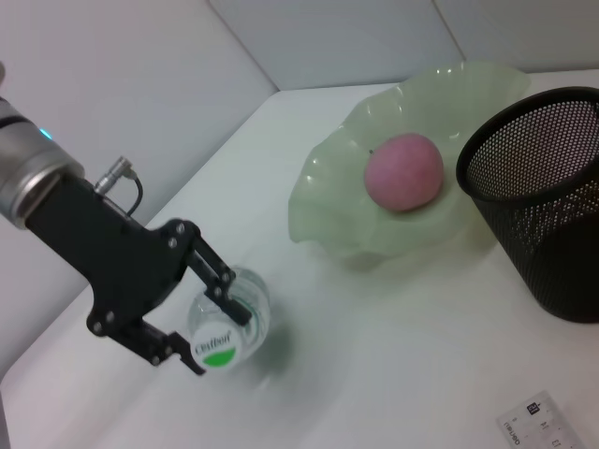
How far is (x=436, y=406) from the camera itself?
1.117 ft

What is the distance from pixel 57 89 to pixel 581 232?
73.3 centimetres

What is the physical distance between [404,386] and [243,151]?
1.782 feet

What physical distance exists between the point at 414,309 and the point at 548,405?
134 mm

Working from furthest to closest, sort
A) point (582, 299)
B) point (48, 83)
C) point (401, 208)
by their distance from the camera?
point (48, 83) > point (401, 208) > point (582, 299)

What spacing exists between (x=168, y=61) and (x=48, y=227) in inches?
22.16

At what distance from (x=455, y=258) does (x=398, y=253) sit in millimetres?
52

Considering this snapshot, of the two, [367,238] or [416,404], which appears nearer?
[416,404]

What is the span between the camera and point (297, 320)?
48.1 centimetres

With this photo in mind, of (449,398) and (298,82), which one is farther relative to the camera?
(298,82)

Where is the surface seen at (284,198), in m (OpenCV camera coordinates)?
(-0.025, -0.031, 0.652)

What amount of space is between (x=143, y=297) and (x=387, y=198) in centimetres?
21.2

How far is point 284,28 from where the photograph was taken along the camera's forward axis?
0.764 metres

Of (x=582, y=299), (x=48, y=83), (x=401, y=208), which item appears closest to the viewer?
(x=582, y=299)

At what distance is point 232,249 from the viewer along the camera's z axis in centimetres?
64.2

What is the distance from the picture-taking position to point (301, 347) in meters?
0.453

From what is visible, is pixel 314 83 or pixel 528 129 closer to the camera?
pixel 528 129

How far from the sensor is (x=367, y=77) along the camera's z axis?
28.60 inches

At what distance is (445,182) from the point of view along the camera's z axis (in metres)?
0.479

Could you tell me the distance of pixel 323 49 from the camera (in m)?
0.743

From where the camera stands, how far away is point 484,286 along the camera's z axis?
0.384 m

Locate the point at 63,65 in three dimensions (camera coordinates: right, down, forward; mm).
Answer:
(-335, -221, 791)

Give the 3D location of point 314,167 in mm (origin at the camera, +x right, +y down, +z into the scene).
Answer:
(9, -56, 541)
